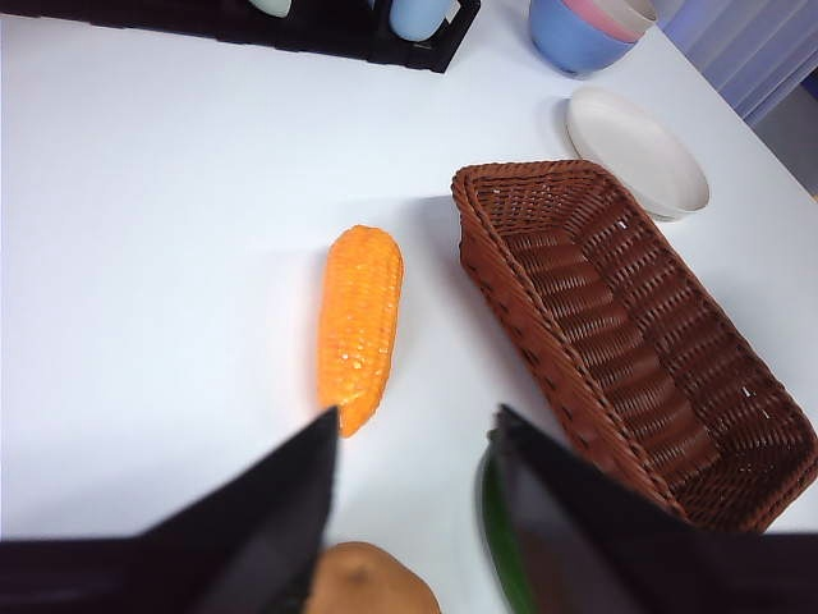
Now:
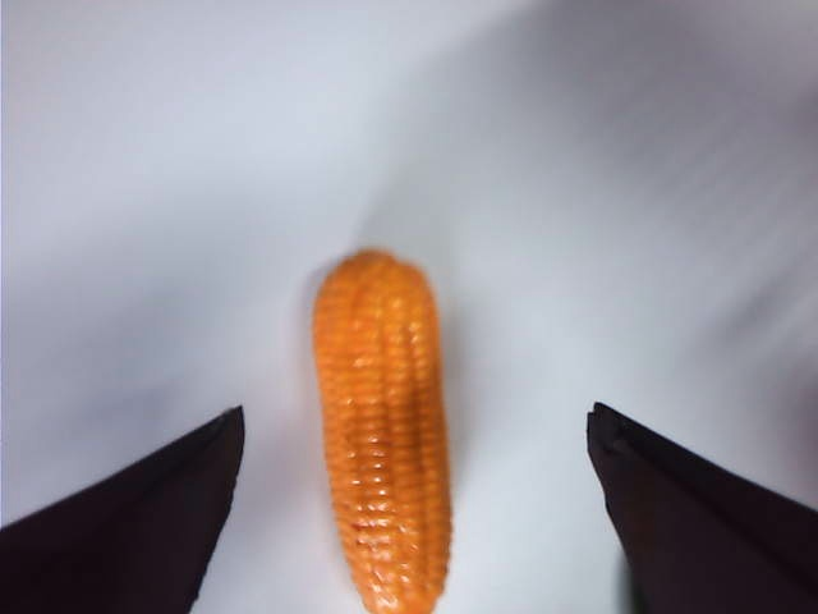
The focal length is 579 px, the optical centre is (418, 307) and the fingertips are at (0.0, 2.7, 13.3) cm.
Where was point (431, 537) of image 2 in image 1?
[380, 366]
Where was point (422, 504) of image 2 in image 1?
[380, 346]
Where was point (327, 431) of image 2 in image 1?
[327, 303]
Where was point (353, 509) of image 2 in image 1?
[337, 339]
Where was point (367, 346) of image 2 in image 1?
[366, 260]
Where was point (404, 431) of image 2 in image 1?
[377, 306]
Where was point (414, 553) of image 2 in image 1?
[370, 370]
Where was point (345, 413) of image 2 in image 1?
[344, 289]
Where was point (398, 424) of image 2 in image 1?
[374, 301]
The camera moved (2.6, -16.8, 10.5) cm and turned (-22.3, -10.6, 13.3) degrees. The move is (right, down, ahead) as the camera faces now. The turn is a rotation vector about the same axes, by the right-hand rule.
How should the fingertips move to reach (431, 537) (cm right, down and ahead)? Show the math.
Match in image 1: (380, 366)
Lens distortion: small
With the camera's turn undone = (380, 366) rotated by (22.3, 10.6, -13.3) degrees = (477, 131)
Disparity in y = 131 - 537 = -406 px
Pixels from centre = 131 - 307 = -176 px
Depth = (focal length * move down - pixels from centre * move ahead) / disparity = (579 * (-16.8) - (-176) * 10.5) / (-406) = (-9727.2 - (-1848)) / (-406) = -7879.2 / (-406) = 19.4 cm
Right of the camera = (x - centre x) * depth / focal length = (431 - 418) * 19.4 / 579 = 0.4 cm
Down from the camera = (y - centre y) * depth / focal length = (537 - 307) * 19.4 / 579 = 7.7 cm
From the fingertips = (right, down, depth) - fingertips = (0.4, 7.7, 19.4) - (0.0, 2.7, 13.3) = (0.4, 5.0, 6.1) cm
Between the fingers? no
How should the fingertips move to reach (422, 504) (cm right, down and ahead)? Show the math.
Match in image 1: (380, 346)
Lens distortion: small
With the camera's turn undone = (380, 346) rotated by (22.3, 10.6, -13.3) degrees = (472, 110)
Disparity in y = 110 - 504 = -394 px
Pixels from centre = 110 - 307 = -197 px
Depth = (focal length * move down - pixels from centre * move ahead) / disparity = (579 * (-16.8) - (-197) * 10.5) / (-394) = (-9727.2 - (-2068.5)) / (-394) = -7658.7 / (-394) = 19.4 cm
Right of the camera = (x - centre x) * depth / focal length = (422 - 418) * 19.4 / 579 = 0.1 cm
Down from the camera = (y - centre y) * depth / focal length = (504 - 307) * 19.4 / 579 = 6.6 cm
From the fingertips = (right, down, depth) - fingertips = (0.1, 6.6, 19.4) - (0.0, 2.7, 13.3) = (0.1, 3.9, 6.1) cm
Between the fingers? no
